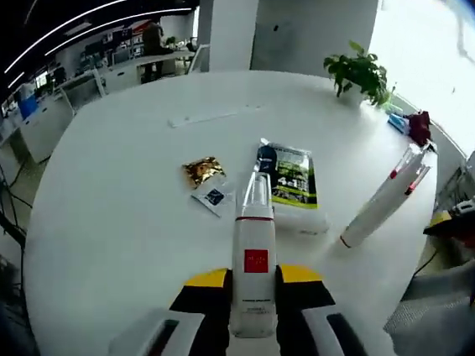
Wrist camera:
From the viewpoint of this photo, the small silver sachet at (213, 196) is 27 cm away.
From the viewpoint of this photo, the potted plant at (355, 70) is 60 cm away.
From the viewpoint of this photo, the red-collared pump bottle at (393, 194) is 12 cm away.
